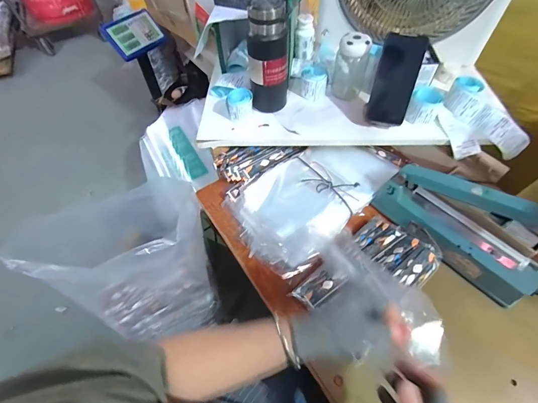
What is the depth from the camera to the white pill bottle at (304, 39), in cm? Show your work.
Edge pixels: (305, 13), (304, 60)
Real span across the view ≈ 11.9 cm
Apparent span = √((305 - 304)² + (60 - 13)²) = 47 px
Focal length ≈ 280 px
Depth = focal length · real span / apparent span = 280 · 11.9 / 47 = 70.9 cm
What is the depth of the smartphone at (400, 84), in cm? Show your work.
Edge pixels: (409, 35), (379, 124)
Real span across the view ≈ 18.6 cm
Apparent span = √((409 - 379)² + (124 - 35)²) = 94 px
Depth = focal length · real span / apparent span = 280 · 18.6 / 94 = 55.4 cm
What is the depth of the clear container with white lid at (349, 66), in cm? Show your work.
Edge pixels: (358, 31), (342, 100)
Real span across the view ≈ 15.9 cm
Apparent span = √((358 - 342)² + (100 - 31)²) = 71 px
Depth = focal length · real span / apparent span = 280 · 15.9 / 71 = 62.7 cm
